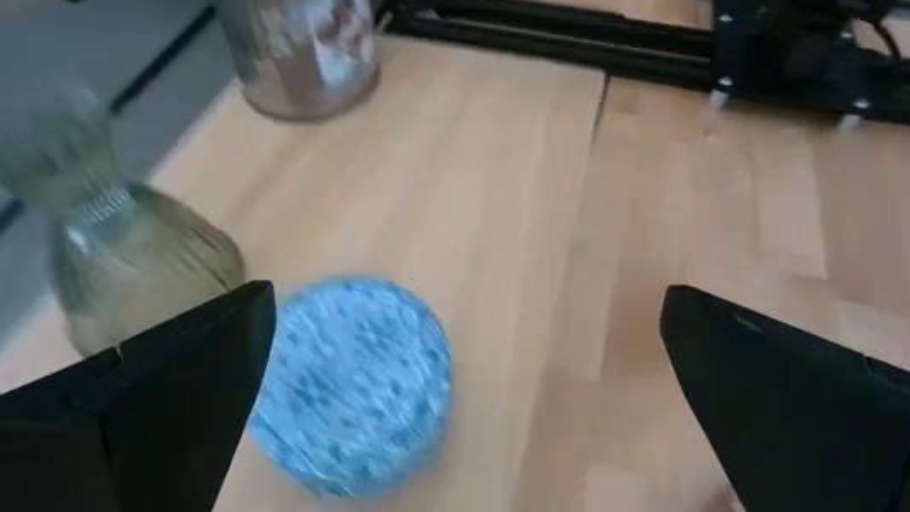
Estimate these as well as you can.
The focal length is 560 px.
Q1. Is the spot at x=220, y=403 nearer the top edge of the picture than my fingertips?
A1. no

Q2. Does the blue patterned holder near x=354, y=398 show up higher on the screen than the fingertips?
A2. no

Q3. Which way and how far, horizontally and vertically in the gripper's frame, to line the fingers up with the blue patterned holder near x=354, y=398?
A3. left 0.027 meters / down 0.045 meters

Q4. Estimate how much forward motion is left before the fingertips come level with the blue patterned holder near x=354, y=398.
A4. about 0.028 meters

